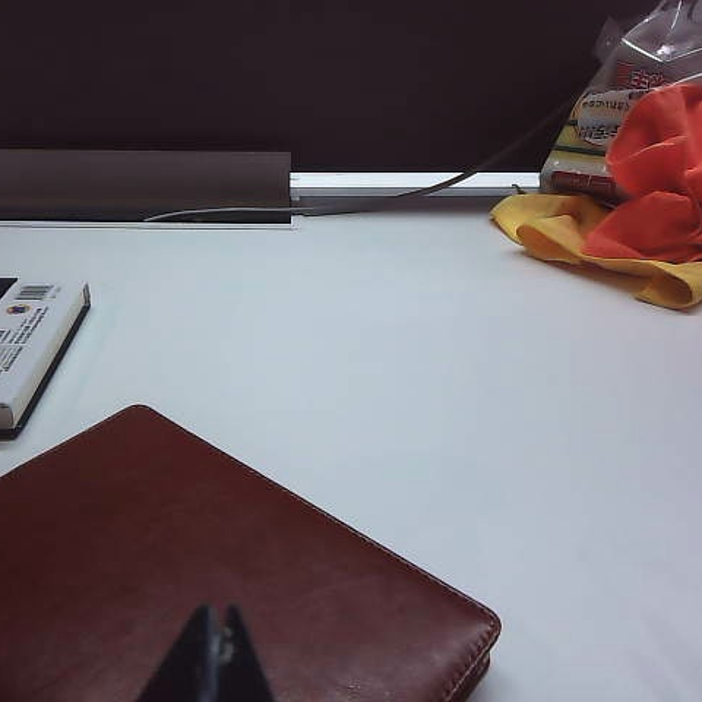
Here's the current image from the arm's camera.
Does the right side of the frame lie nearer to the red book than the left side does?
no
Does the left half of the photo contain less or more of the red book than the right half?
more
